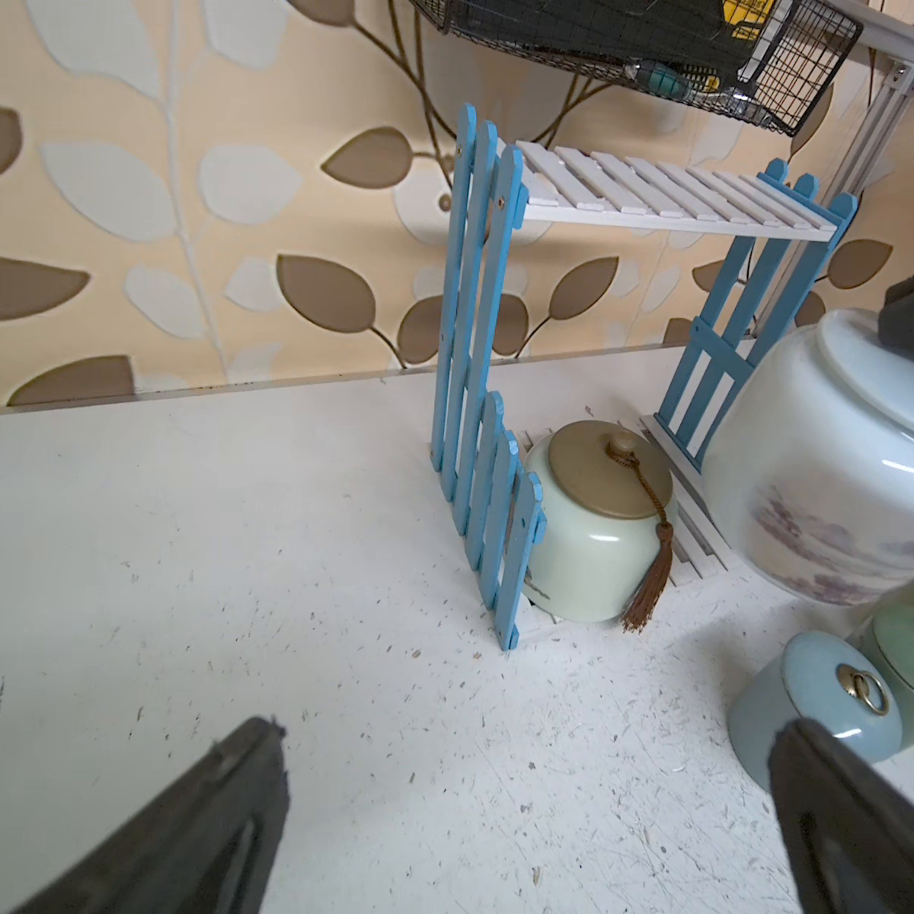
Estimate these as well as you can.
(1) Is the white-blue jar at pixel (856, 474) right of the gripper or left of it?
Solution: Right.
(2) Give me the fingertip distance to the cream jar at pixel (586, 538).
Solution: 260 mm.
(3) How far is the white-blue jar at pixel (856, 474) in front of your fingers, counting only the direction they point?
Solution: 138 mm.
